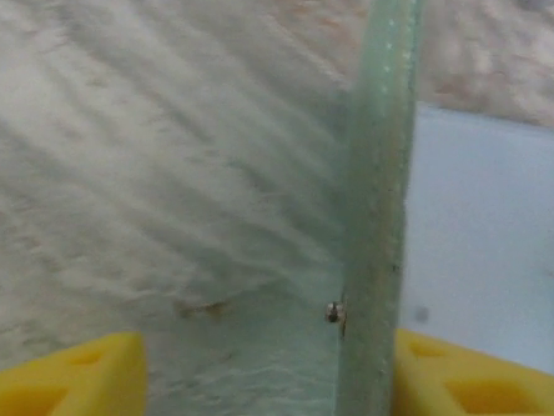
fingertips to the white card at column 488, row 231, forward component along the approach axis only? (in centimeters)
=> About 5.8 cm, forward only.
Estimate the left/right move needed to align the gripper with the white card at column 488, row 231. (in centimeters)
=> It comes to 7.3 cm to the right.
